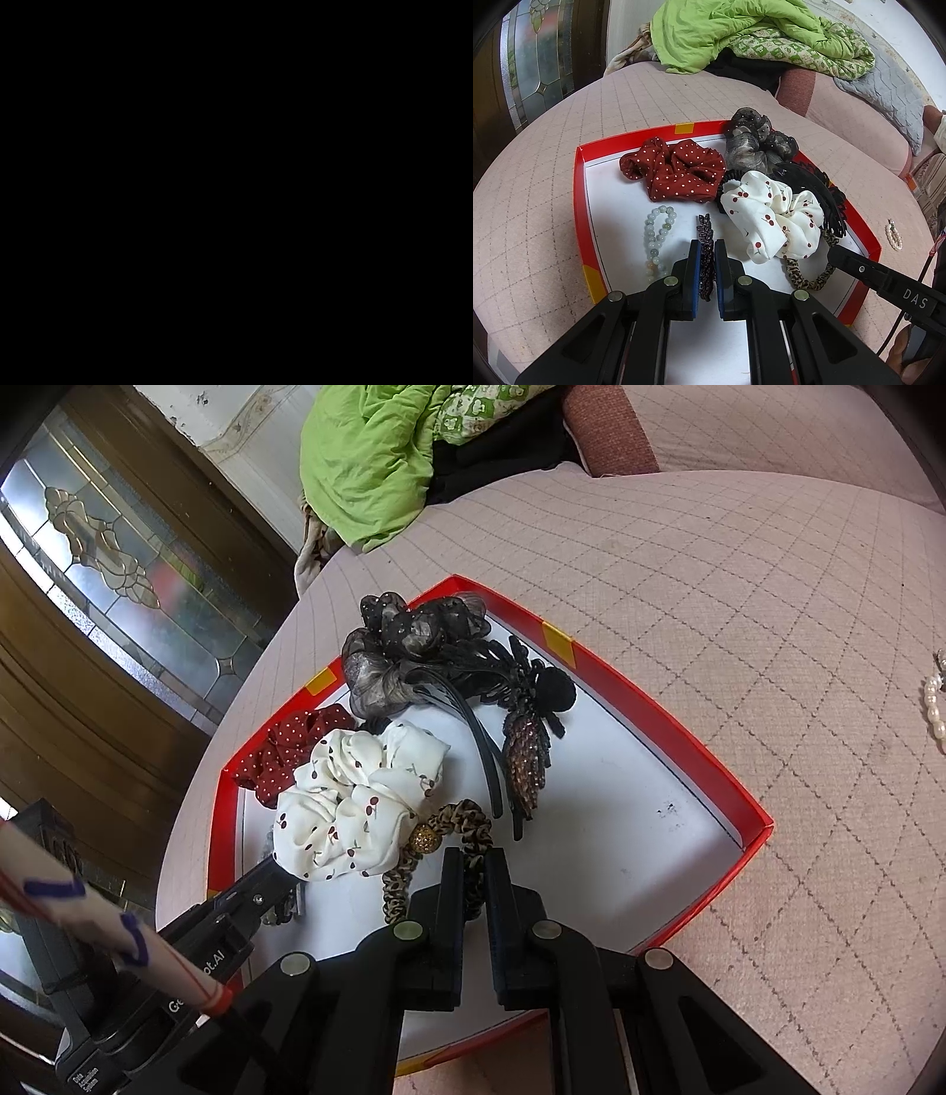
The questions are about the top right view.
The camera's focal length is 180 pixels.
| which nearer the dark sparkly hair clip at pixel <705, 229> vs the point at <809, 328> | the point at <809, 328> |
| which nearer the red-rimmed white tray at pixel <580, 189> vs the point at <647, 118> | the red-rimmed white tray at pixel <580, 189> |
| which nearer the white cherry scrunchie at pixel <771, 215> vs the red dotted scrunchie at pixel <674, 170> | the white cherry scrunchie |
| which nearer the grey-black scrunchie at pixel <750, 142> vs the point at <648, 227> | the point at <648, 227> |
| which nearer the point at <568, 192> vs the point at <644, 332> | the point at <644, 332> |
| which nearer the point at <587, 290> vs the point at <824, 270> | the point at <587, 290> |
